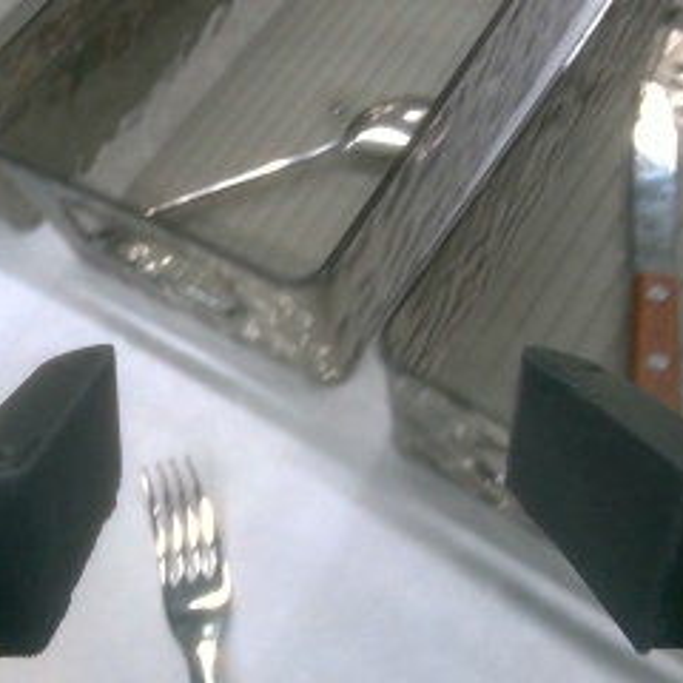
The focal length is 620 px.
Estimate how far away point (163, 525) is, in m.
0.231
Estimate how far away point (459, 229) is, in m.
0.174
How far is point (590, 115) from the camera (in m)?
0.246
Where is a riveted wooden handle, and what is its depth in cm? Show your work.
Position in the image: (655, 374)
Opposite edges: (633, 341), (678, 341)
Span in pixels = 678 - 633 = 45 px
Actual span ≈ 1.5 cm
Depth = focal length * actual span / span in pixels = 620 * 1.5 / 45 = 20.7 cm
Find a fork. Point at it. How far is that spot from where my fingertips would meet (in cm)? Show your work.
Where the fingertips would meet: pixel (307, 377), depth ≈ 11.2 cm
Fork: pixel (194, 570), depth ≈ 22.1 cm
Ahead = object depth - fingertip depth = 22.1 - 11.2 = 10.9 cm
Right of the fingertips ≈ -3.1 cm
Down from the fingertips ≈ 7.5 cm
Distance = sqrt(ahead^2 + right^2 + down^2) = sqrt(10.9^2 + (-3.1)^2 + 7.5^2) = 13.6 cm
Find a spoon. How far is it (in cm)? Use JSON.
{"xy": [377, 135], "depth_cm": 29.0}
